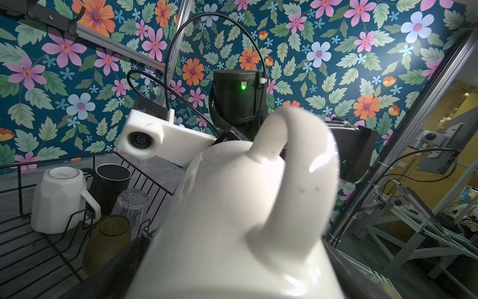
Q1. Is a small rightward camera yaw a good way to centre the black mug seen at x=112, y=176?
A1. no

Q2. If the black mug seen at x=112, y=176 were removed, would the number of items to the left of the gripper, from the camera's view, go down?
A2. yes

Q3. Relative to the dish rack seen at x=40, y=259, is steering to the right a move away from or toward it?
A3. away from

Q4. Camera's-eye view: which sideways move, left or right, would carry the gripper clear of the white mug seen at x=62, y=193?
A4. right

